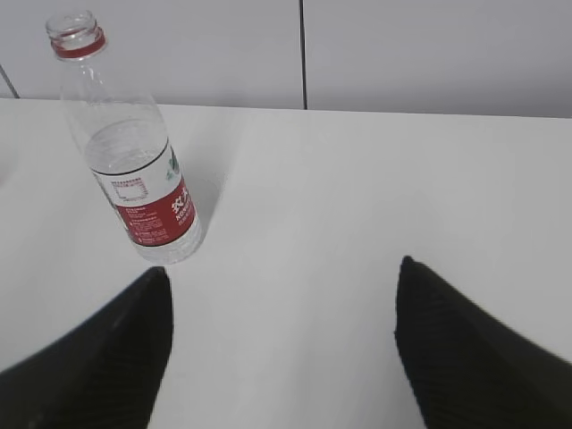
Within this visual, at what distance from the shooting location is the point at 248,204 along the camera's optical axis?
456 mm

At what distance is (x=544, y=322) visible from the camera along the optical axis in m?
0.350

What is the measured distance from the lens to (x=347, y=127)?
52.7 centimetres

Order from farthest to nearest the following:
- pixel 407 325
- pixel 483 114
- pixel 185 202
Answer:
pixel 483 114, pixel 185 202, pixel 407 325

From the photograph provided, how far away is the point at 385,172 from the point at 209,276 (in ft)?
0.704

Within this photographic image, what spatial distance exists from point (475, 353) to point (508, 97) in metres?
0.528

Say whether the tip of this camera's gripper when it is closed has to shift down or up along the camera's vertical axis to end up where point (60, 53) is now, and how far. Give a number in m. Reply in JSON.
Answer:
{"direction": "up", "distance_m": 0.112}

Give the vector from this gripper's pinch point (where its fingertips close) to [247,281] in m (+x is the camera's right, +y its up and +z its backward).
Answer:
(-0.036, -0.049, -0.274)

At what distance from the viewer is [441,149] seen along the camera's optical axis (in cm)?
49.0

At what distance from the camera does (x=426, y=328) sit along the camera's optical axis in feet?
0.322

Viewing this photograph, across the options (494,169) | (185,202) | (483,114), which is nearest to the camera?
(185,202)

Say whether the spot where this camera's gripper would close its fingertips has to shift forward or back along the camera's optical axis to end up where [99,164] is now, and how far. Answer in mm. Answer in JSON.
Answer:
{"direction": "forward", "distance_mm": 193}

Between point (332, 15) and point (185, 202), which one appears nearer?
point (185, 202)

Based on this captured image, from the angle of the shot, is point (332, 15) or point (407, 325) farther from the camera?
point (332, 15)

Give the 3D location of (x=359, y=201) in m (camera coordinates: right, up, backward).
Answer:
(0.073, -0.004, -0.448)

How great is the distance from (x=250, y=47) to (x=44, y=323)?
1.173 feet

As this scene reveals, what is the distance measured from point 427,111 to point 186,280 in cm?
36.3

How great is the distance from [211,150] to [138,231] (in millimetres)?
174

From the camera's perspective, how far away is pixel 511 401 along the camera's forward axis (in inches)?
2.52

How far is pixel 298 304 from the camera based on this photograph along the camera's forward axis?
37.6cm

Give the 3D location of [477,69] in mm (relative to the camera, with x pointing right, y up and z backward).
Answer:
(216, 147, -504)

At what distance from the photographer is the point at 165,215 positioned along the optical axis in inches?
14.24

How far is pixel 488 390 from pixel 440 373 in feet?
0.071

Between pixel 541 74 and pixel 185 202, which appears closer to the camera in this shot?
pixel 185 202

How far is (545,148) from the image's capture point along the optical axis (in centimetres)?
47.9

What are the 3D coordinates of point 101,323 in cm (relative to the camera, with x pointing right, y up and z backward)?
(-3.7, -2.5, -8.8)

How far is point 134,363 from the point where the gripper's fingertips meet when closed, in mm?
43
